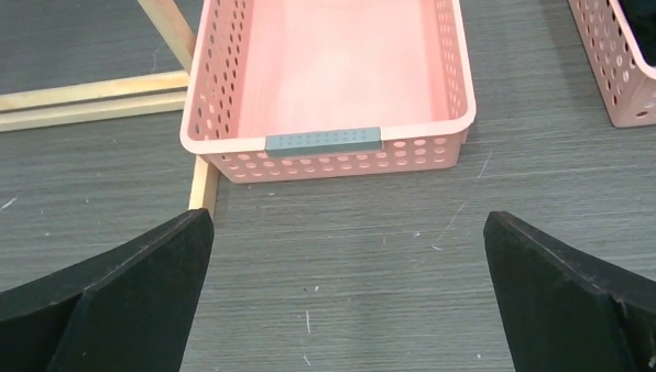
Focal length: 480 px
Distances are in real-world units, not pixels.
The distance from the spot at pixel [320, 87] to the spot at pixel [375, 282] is 190 mm.
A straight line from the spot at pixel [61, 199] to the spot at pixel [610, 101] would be 485 mm long.
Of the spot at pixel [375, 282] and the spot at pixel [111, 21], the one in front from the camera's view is the spot at pixel [375, 282].
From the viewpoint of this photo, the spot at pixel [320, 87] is 443 mm away.
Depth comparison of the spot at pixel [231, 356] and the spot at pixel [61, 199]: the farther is the spot at pixel [61, 199].
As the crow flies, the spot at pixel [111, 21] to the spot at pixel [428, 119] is 381 mm.
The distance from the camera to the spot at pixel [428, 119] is 407 mm.
